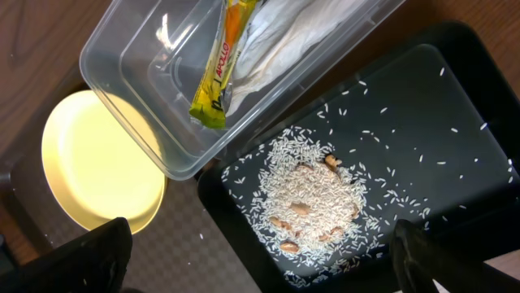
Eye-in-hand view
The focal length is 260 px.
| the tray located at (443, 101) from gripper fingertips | 23 centimetres |
